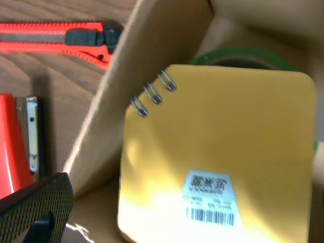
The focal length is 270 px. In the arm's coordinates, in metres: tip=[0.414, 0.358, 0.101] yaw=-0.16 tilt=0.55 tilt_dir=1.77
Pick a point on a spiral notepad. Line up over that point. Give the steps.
Spiral notepad: at (219, 162)
Where the gripper would land: (203, 182)
Error right in the image ≈ 0.006 m
Error up in the image ≈ 0.008 m
Image right, in the arm's axes = (cos(yaw), sin(yaw)) = (cos(-0.16), sin(-0.16)) = (0.987, -0.159)
Image up, in the arm's axes = (-sin(yaw), cos(yaw)) = (0.159, 0.987)
Move = error right × image right + error up × image up = 0.006 × (0.987, -0.159) + 0.008 × (0.159, 0.987) = (0.007, 0.007) m
New position = tip + move = (0.414, 0.358) + (0.007, 0.007) = (0.421, 0.365) m
Distance to move = √(0.007² + 0.007²) = 0.010 m
Lined up before the move (within 0.02 m)? 0.010 < 0.02, so yes
